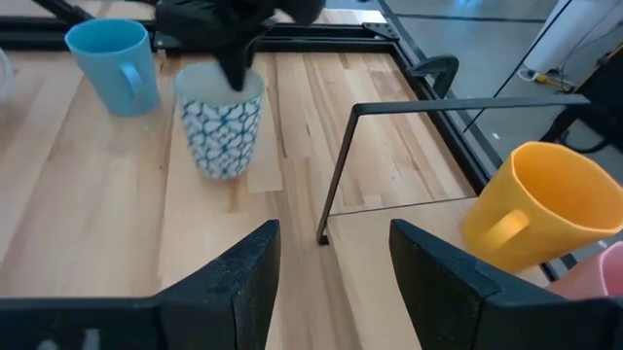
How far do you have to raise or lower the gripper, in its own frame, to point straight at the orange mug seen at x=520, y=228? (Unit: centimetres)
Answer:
down 6.1 cm
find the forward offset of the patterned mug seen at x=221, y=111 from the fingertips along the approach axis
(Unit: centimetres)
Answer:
approx. 18.9 cm
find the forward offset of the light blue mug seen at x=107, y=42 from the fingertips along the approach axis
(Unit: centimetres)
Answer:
approx. 34.6 cm
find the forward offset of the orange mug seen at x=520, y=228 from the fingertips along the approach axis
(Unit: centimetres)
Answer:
approx. 10.6 cm
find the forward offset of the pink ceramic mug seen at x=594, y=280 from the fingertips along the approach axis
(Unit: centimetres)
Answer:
approx. 6.5 cm
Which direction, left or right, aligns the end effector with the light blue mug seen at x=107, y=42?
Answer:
left
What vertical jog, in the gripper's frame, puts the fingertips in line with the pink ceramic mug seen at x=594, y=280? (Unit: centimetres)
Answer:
down 7.5 cm
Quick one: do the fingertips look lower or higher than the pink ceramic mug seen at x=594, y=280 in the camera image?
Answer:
higher
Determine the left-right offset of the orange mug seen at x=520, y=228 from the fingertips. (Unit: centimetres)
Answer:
right 14.4 cm
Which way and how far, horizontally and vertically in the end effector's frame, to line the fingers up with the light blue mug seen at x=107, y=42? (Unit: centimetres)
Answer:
left 27.7 cm and up 7.8 cm
